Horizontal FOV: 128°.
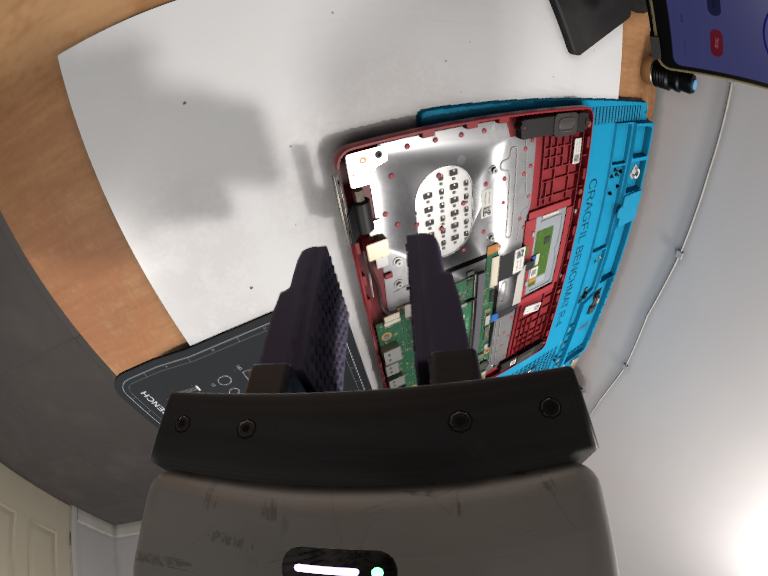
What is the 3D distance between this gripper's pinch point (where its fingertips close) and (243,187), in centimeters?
9.1

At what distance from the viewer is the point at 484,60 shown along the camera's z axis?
0.562 ft

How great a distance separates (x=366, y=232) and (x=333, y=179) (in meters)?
0.043

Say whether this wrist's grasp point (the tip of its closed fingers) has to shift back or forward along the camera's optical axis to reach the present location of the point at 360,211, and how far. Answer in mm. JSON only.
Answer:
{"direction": "forward", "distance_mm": 48}

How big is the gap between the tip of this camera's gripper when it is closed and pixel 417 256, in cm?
2.9

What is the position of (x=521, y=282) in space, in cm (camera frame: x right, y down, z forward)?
(12.2, -0.5, 29.0)

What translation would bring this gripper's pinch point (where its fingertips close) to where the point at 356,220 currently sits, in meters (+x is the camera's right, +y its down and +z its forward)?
(-0.011, -0.033, 0.053)

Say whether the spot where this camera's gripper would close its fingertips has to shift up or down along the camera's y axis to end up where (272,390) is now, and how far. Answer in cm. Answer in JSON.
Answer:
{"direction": "down", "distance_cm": 2.8}

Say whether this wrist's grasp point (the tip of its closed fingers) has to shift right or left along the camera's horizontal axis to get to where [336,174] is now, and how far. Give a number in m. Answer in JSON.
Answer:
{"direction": "left", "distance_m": 0.019}

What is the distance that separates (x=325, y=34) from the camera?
13.4 centimetres

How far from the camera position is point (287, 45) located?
13.0cm

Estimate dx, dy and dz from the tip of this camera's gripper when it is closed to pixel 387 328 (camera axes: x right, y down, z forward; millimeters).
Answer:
(6, 33, 121)

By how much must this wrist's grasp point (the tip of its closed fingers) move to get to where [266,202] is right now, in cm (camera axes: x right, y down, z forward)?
(-6.0, -4.3, 4.3)

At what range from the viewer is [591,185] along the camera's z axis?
0.273 metres

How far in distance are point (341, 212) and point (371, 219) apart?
0.085 feet

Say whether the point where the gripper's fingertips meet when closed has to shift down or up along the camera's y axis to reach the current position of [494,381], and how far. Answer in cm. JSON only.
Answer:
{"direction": "down", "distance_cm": 2.2}

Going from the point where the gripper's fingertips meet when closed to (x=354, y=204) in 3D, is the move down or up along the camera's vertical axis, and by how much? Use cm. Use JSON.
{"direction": "up", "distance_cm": 4.1}

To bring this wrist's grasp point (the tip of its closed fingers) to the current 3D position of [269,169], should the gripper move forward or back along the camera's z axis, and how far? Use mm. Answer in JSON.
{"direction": "forward", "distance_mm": 33}

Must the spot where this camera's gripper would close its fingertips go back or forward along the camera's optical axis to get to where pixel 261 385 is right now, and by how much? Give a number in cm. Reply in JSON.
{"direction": "back", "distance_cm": 5.4}

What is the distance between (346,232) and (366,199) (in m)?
0.023
